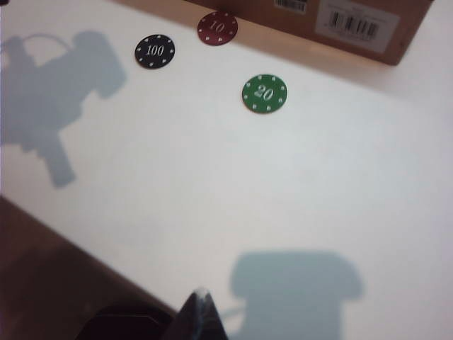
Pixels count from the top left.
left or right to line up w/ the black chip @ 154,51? Left, no doubt.
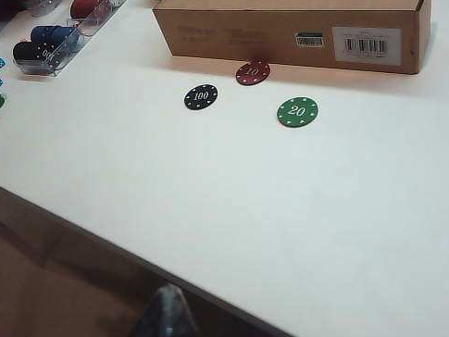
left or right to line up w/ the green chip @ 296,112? Right, no doubt.
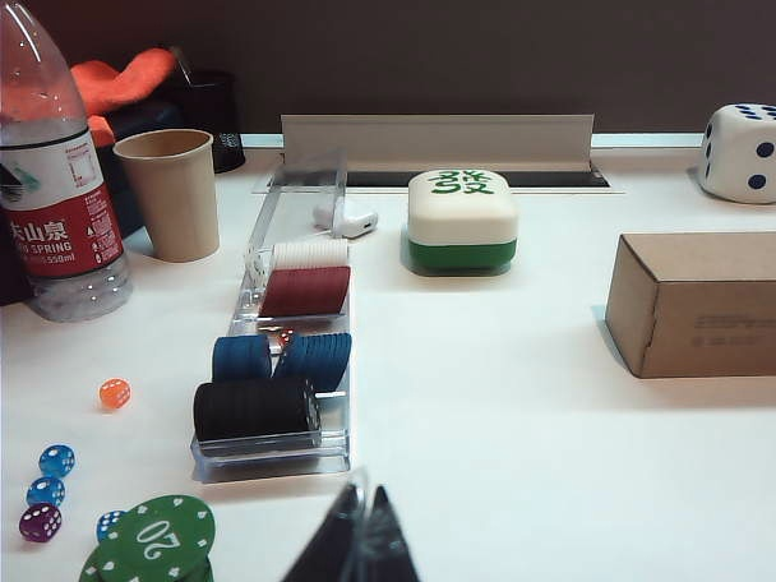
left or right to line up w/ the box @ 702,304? Right, no doubt.
